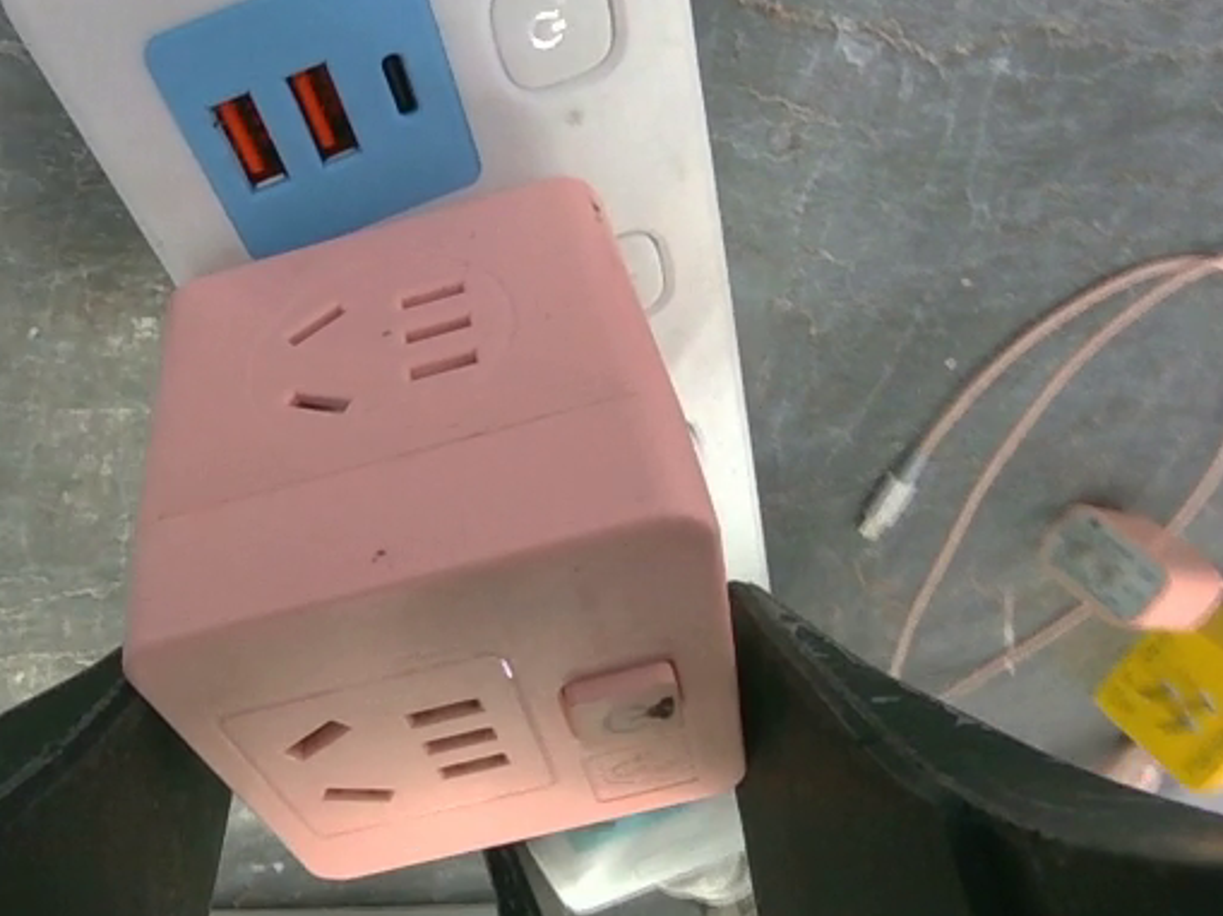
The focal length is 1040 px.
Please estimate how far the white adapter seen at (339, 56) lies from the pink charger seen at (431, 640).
Approximately 2.8 in.
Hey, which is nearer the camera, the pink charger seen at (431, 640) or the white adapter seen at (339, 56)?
It looks like the pink charger is nearer.
